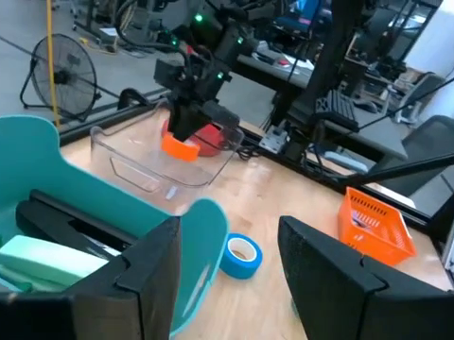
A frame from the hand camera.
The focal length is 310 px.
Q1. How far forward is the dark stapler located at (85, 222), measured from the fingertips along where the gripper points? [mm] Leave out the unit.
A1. 217

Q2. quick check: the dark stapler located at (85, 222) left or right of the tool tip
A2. left

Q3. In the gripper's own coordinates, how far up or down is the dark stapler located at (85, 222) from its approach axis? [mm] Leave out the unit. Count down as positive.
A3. 120

